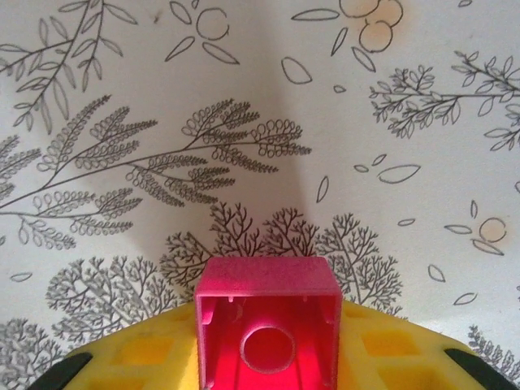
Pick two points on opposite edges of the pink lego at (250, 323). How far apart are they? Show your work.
Physical span ≈ 3.1 cm
Edges: (197, 323), (339, 323)
Span in pixels = 339 - 197 = 142 px
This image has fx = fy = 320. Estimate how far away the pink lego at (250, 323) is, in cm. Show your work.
Distance from the camera = focal length · physical span / span in pixels = 320 · 3.1 / 142 = 7.0 cm
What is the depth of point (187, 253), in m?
0.09
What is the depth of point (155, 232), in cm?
9.1
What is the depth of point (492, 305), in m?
0.09
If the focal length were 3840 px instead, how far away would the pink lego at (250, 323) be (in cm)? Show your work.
Distance from the camera = focal length · physical span / span in pixels = 3840 · 3.1 / 142 = 83.8 cm
